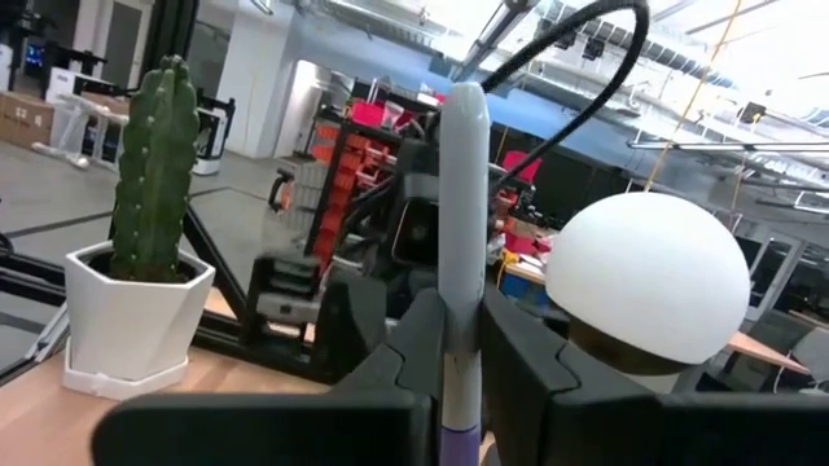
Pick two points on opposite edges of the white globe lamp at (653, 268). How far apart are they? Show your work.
Physical size ~ 15.7 cm
Edge pixels: (621, 341), (684, 201)
Size in the image = sqrt((684 - 621)**2 + (341 - 201)**2) = 154 px
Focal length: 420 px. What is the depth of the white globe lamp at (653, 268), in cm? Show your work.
Depth = focal length * physical size / size in the image = 420 * 15.7 / 154 = 42.8 cm
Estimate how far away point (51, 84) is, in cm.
385.7
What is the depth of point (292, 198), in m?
2.847
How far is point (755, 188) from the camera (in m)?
4.632
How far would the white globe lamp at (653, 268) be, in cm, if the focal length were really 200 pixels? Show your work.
Depth = focal length * physical size / size in the image = 200 * 15.7 / 154 = 20.4 cm
